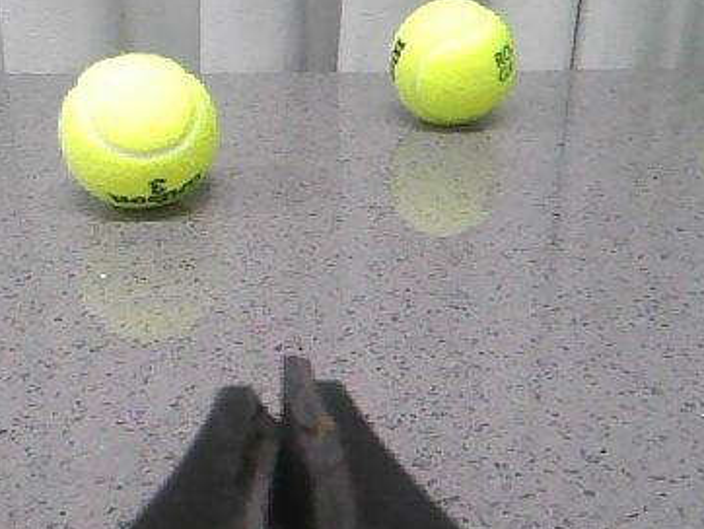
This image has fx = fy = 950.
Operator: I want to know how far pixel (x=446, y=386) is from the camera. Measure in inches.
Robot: approx. 11.4 inches
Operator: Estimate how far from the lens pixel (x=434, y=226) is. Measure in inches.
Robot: approx. 15.9 inches
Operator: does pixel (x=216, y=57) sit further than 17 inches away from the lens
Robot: yes
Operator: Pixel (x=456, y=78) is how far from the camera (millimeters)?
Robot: approx. 499 millimeters
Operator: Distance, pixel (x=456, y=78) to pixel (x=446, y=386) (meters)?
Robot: approx. 0.250 meters
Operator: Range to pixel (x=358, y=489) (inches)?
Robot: approx. 3.6 inches
